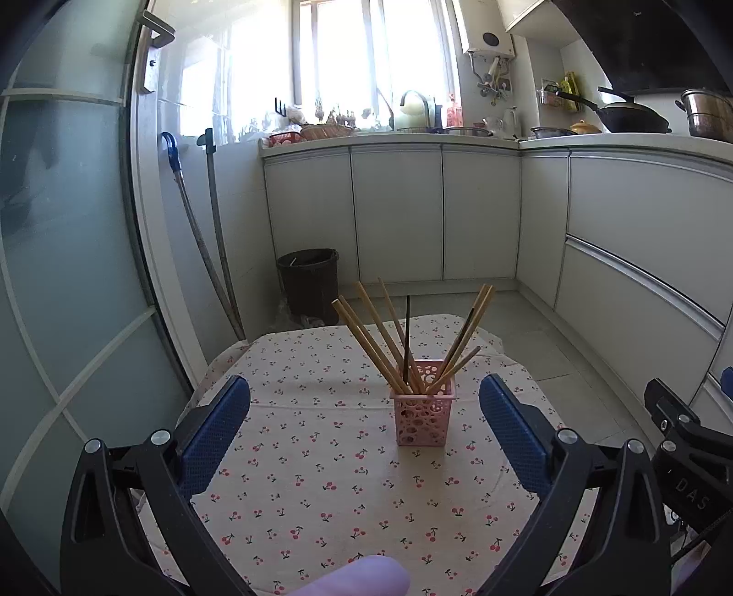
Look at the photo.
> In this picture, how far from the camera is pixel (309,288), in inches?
42.0 in
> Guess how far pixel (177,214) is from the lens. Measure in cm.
56.1 cm
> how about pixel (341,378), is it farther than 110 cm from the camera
Nope
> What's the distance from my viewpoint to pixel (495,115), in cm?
140.1 cm
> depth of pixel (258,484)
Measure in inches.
11.6 in
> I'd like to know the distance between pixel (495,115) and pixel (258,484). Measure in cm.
205.4 cm
